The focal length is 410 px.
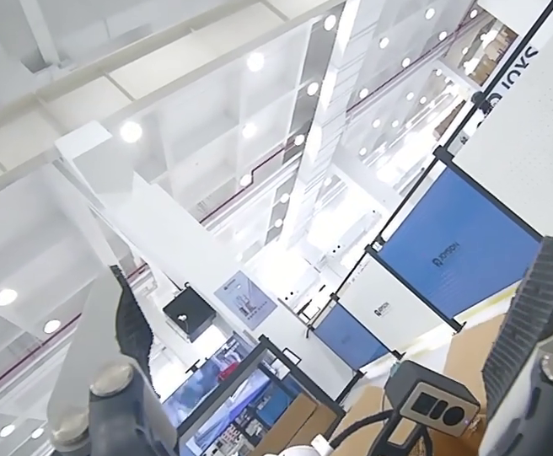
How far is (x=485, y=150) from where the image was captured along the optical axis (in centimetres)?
180.9

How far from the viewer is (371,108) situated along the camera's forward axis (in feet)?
21.602

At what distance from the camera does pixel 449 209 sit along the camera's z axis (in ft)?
7.031

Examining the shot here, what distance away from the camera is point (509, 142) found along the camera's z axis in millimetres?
1705

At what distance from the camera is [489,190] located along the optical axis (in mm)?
1937

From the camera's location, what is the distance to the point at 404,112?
6581mm

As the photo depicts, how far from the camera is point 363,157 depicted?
6.559 metres

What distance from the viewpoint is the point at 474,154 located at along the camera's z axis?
1.861 m
